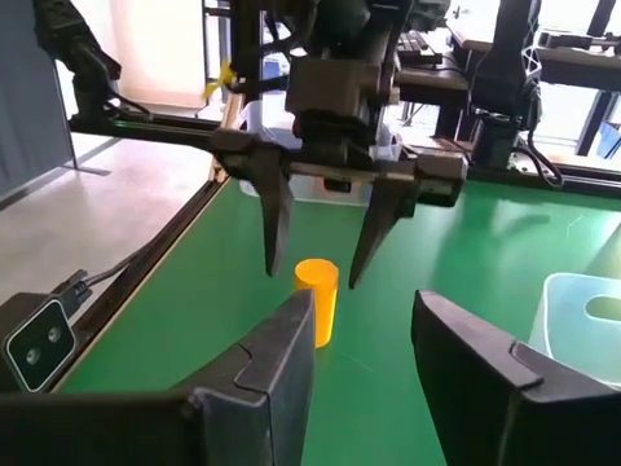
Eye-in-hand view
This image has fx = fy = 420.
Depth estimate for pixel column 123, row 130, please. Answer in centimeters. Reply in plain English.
Pixel column 123, row 130 has a depth from the camera of 65.4 centimeters.
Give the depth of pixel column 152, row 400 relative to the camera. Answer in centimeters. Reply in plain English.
The estimated depth of pixel column 152, row 400 from the camera is 3.6 centimeters.
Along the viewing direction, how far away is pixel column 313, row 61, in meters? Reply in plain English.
The camera sees pixel column 313, row 61 at a depth of 0.241 meters.
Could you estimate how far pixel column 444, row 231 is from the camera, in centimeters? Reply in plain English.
The distance from the camera to pixel column 444, row 231 is 46.8 centimeters.
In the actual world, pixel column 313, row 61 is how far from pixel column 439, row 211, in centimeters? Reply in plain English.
The vector from pixel column 313, row 61 to pixel column 439, row 211 has a length of 31.8 centimeters.
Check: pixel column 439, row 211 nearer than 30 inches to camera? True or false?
True.
